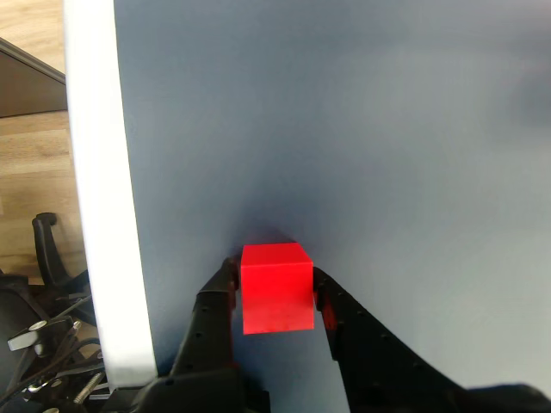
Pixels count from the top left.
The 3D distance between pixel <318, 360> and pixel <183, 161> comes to 12.5 cm.
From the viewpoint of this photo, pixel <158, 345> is 18.9 cm away.
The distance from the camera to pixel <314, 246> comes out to 19.2 cm.
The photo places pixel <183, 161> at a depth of 18.1 cm.
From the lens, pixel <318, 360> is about 19.5 cm away.
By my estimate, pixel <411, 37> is 18.4 cm from the camera.
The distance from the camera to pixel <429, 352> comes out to 20.6 cm.
